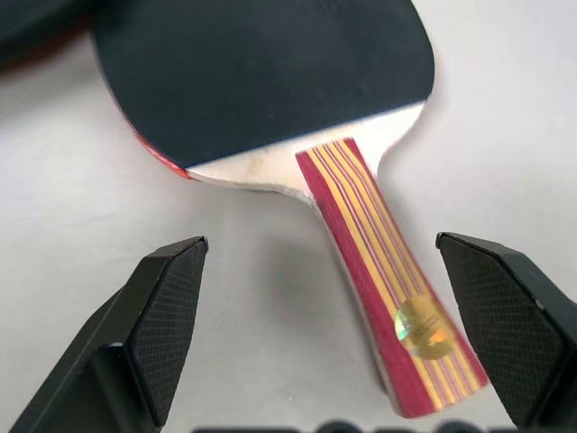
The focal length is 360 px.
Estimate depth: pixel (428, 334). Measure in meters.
Looks like 0.114 m.

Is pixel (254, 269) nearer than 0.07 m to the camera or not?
no

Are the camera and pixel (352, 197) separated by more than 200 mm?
no

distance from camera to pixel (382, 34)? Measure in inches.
6.6 in or so.

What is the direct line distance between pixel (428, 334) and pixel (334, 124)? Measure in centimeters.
About 8.7 cm.

